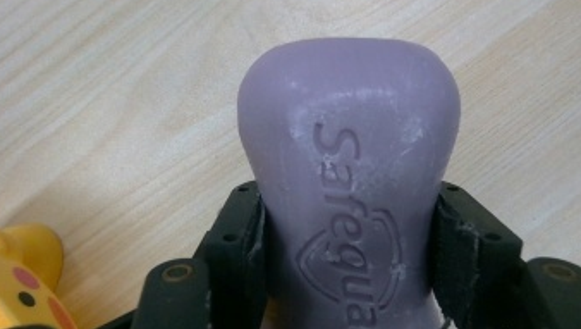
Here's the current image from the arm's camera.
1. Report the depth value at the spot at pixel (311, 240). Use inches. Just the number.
2.8
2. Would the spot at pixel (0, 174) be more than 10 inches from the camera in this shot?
nope
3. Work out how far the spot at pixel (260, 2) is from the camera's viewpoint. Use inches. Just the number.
6.6
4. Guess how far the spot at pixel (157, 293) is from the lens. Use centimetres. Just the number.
6.2
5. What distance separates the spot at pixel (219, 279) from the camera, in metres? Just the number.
0.070
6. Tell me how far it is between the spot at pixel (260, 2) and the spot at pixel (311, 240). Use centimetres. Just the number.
13.0
